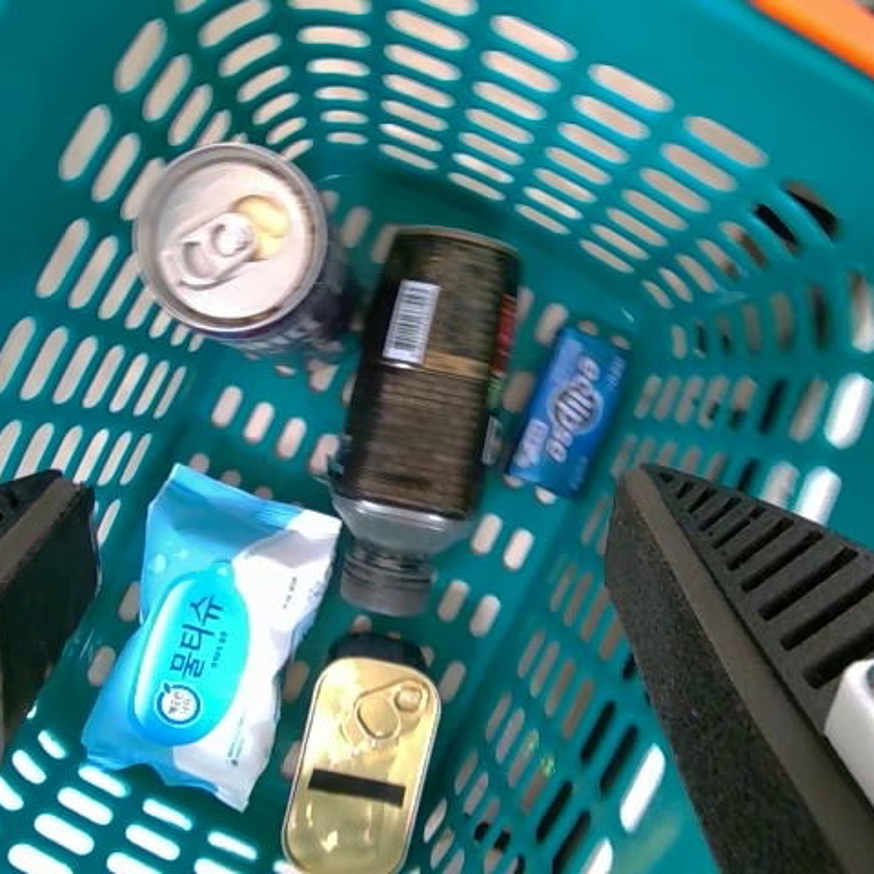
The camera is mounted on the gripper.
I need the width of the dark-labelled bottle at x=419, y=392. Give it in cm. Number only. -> 5.9
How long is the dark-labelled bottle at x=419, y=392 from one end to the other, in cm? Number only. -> 16.5
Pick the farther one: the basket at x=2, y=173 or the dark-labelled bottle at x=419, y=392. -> dark-labelled bottle
